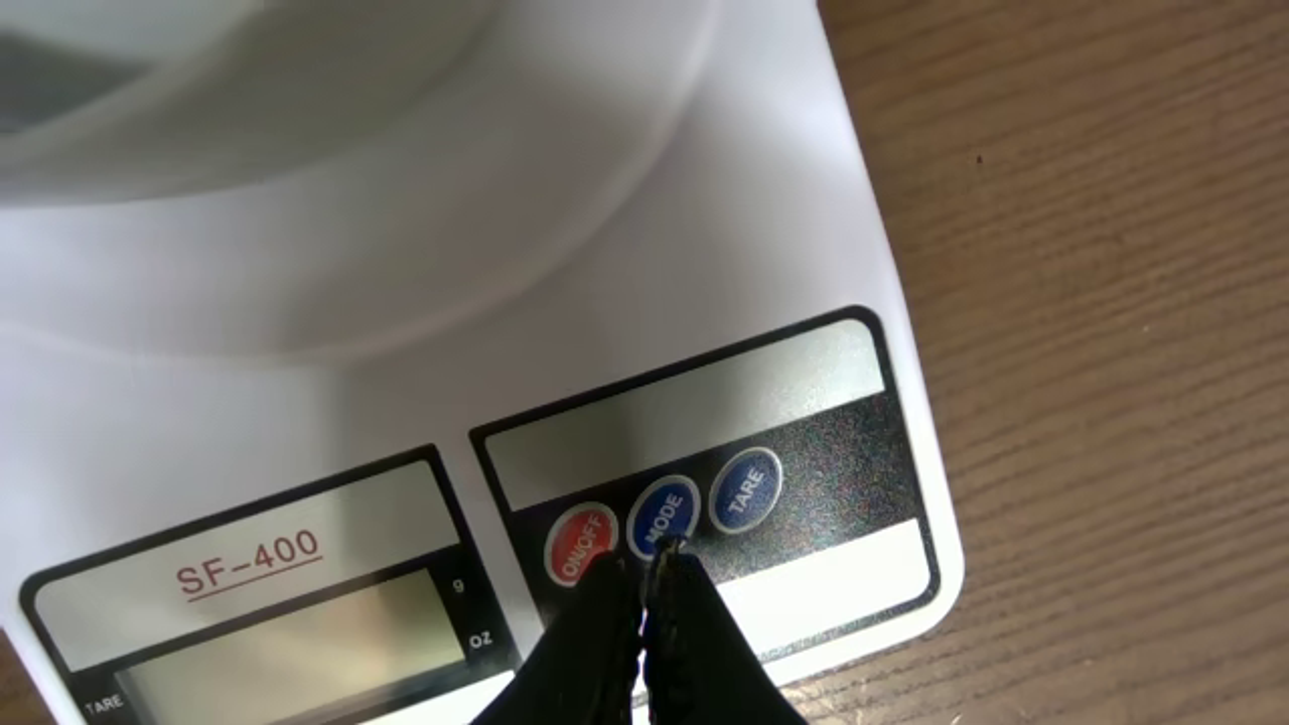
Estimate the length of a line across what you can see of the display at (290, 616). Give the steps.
Real span ≈ 6.7 cm
Edges: (70, 689), (472, 557)
Span in pixels = √((472 - 70)² + (689 - 557)²) = 423 px
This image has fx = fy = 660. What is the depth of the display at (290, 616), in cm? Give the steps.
Distance from the camera = focal length · real span / span in pixels = 660 · 6.7 / 423 = 10.5 cm
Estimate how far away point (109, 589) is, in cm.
10.1
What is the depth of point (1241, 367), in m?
0.133
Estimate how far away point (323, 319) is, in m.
0.097
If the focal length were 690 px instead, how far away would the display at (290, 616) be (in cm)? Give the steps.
Distance from the camera = focal length · real span / span in pixels = 690 · 6.7 / 423 = 10.9 cm
